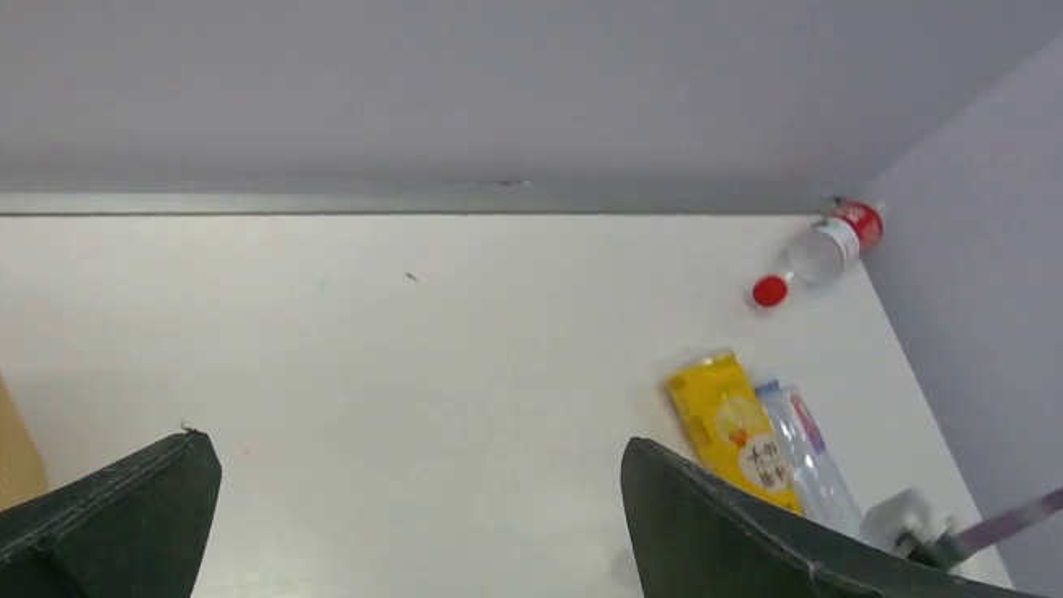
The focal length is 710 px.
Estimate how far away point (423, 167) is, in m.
0.710
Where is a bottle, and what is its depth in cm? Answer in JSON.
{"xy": [843, 233], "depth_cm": 76.3}
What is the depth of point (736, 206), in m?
0.831
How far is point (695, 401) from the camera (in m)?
0.634
